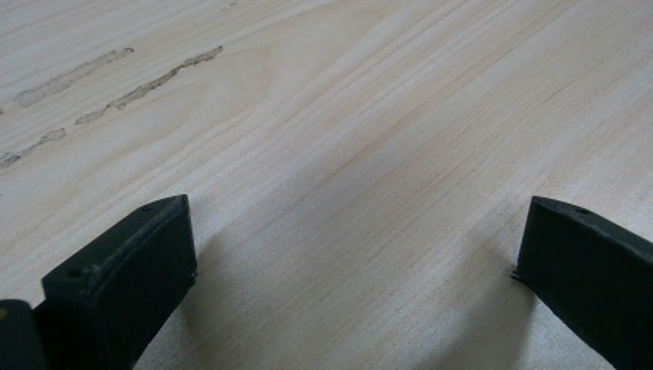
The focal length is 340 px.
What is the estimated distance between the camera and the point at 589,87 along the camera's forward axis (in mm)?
136

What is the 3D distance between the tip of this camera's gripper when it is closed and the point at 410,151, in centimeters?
3.1

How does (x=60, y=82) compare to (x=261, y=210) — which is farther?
(x=60, y=82)

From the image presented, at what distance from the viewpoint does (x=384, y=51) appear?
0.14 m

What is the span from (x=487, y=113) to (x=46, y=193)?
16.5cm

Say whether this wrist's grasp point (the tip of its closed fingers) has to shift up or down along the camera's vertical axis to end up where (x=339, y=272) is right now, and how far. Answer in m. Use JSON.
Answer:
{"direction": "down", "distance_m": 0.020}

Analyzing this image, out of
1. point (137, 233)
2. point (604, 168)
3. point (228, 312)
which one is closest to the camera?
point (137, 233)

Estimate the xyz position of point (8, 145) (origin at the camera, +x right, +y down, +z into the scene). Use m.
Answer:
(-0.119, -0.015, 0.125)

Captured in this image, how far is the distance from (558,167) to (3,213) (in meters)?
0.19

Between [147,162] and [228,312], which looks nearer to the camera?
[228,312]

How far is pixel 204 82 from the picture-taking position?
0.451 ft

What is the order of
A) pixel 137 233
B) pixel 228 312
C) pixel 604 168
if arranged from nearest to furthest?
pixel 137 233 < pixel 228 312 < pixel 604 168

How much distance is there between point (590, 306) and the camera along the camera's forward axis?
67 millimetres

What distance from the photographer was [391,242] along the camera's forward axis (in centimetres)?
10.9

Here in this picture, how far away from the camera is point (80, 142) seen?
12.5 centimetres

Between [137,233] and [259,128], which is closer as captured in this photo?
[137,233]

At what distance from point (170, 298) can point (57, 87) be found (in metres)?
0.12

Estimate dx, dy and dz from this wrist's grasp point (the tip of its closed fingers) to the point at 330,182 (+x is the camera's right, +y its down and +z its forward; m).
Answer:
(-0.008, -0.008, 0.005)

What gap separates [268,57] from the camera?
0.14 metres

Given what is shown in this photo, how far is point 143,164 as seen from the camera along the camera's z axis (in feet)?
0.40

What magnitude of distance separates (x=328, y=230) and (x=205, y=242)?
0.132 ft

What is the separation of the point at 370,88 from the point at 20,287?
137 millimetres

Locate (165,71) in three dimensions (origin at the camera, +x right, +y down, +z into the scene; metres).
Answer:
(-0.068, -0.048, 0.140)

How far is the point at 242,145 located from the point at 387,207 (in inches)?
2.26

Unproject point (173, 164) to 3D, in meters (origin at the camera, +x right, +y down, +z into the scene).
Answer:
(-0.056, -0.008, 0.121)

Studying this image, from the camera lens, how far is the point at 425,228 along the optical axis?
111mm

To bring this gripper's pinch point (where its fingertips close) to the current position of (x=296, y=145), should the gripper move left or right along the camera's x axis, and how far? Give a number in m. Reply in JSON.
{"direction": "left", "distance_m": 0.021}
